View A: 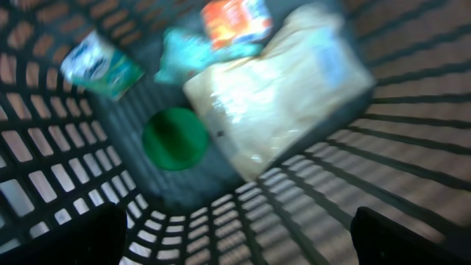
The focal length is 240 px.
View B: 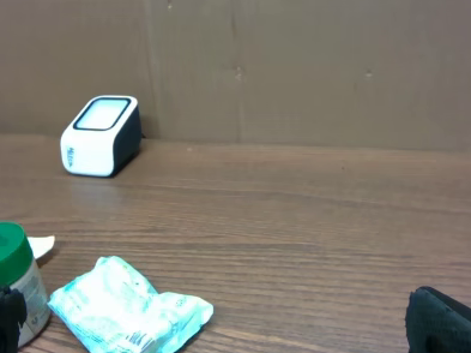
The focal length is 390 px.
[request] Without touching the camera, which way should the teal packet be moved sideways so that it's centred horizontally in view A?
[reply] Right.
